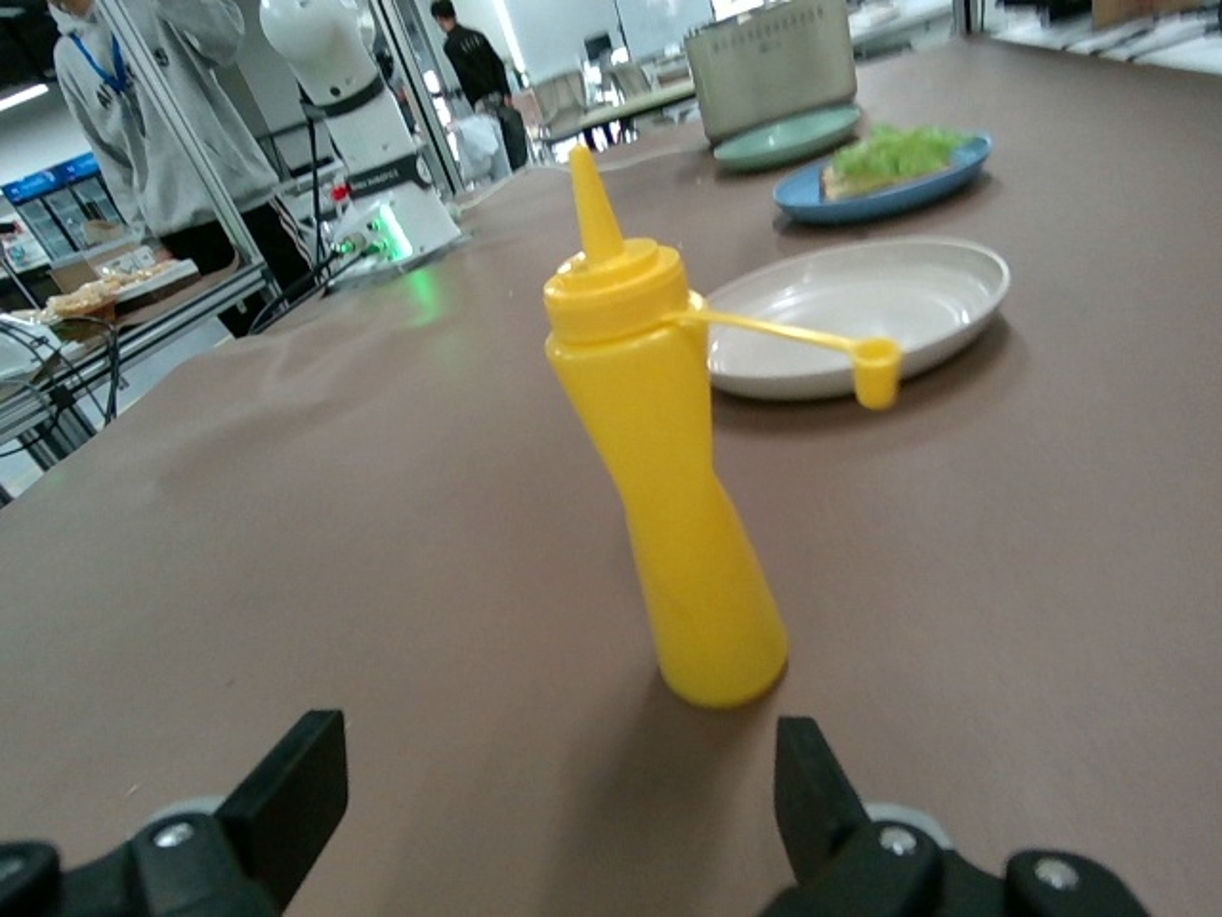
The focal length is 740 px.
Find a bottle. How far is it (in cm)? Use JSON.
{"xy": [631, 363], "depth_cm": 18.5}
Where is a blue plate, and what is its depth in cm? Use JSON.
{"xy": [965, 170], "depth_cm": 62.1}
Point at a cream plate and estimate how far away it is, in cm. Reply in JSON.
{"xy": [919, 291], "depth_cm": 47.1}
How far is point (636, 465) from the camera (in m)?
0.204
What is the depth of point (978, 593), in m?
0.256
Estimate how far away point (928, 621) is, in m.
0.252
